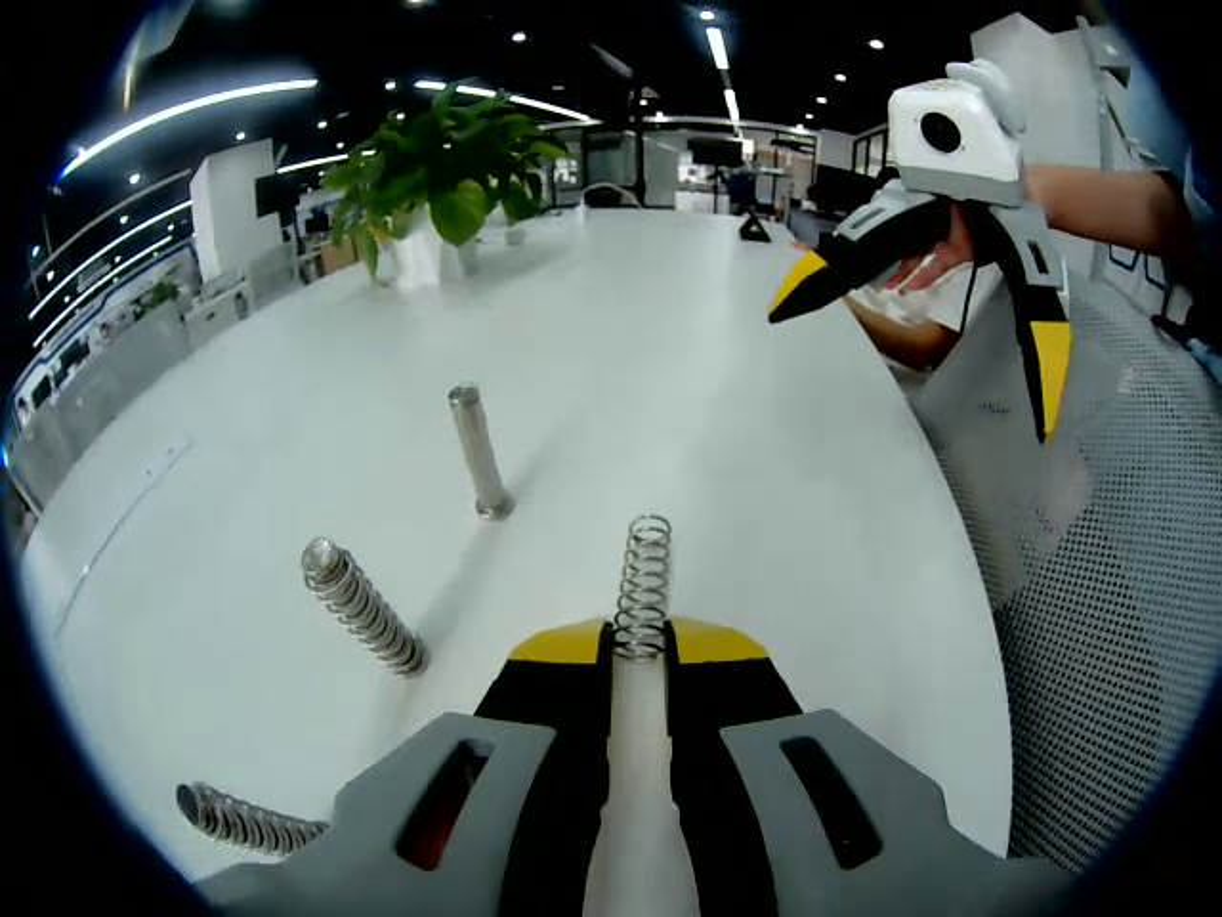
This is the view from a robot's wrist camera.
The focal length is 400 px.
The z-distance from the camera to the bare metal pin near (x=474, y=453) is 14.7 cm.
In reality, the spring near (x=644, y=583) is 1.7 cm wide.
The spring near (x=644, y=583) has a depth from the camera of 14.0 cm.
